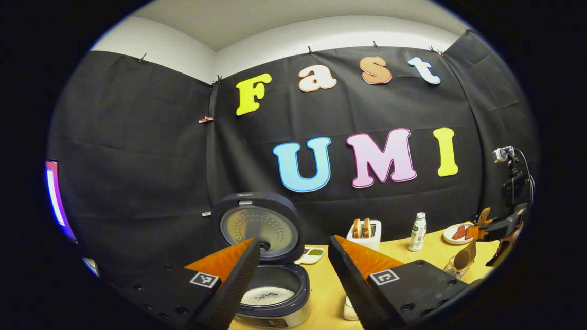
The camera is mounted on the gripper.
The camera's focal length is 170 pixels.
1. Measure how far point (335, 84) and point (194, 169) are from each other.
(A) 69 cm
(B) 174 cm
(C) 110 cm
C
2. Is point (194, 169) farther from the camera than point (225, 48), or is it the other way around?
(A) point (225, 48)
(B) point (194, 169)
A
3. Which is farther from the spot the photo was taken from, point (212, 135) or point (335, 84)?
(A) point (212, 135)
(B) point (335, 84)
A
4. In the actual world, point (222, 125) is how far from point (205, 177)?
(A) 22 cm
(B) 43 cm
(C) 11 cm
B
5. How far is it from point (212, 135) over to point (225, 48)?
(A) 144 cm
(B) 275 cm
A
